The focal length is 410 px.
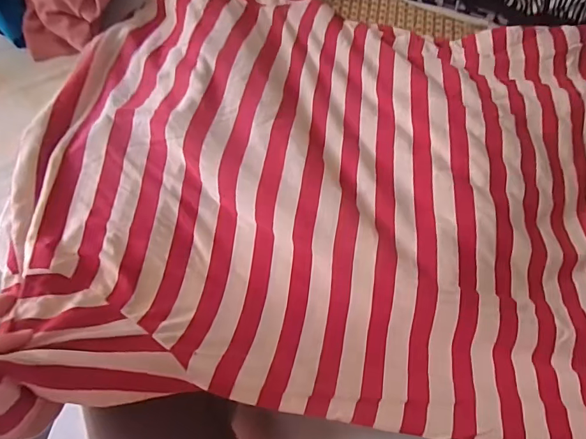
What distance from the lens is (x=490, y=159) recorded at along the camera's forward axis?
43.7 centimetres

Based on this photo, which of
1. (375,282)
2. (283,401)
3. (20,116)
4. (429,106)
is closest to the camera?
(283,401)

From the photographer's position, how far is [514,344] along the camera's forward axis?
394 mm

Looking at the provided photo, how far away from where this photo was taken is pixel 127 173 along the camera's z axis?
0.475 m

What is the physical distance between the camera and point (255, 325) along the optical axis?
0.420 metres

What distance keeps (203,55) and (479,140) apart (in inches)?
13.82

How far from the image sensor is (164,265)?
438mm

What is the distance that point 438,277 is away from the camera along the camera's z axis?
40.0 centimetres

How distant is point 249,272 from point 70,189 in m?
0.214

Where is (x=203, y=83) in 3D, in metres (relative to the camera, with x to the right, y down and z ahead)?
(-0.106, -0.166, 0.513)

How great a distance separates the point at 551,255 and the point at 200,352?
0.363 meters

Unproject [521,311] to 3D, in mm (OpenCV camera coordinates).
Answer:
(230, 92, 396)

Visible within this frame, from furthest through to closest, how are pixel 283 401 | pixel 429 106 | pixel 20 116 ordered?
pixel 20 116 → pixel 429 106 → pixel 283 401

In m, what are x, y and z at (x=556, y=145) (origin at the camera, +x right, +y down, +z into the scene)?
(0.311, -0.087, 0.455)

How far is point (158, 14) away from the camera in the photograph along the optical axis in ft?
1.934

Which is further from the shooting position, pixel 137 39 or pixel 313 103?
pixel 137 39

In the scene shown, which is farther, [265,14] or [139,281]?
[265,14]

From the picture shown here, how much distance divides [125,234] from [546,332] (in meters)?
0.436

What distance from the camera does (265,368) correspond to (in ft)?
1.264

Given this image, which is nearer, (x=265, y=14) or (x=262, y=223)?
(x=262, y=223)

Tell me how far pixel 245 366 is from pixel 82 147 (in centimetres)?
31.0

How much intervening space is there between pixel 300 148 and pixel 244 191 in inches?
3.18

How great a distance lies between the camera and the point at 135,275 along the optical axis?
426mm
